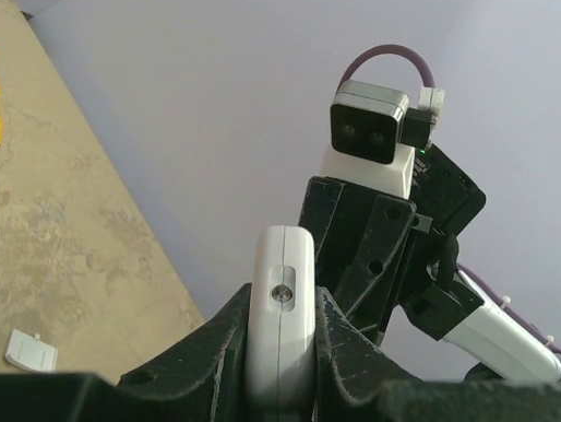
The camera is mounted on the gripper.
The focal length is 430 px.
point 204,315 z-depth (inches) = 31.0
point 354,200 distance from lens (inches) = 9.9
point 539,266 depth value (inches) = 28.2
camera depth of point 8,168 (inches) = 19.6
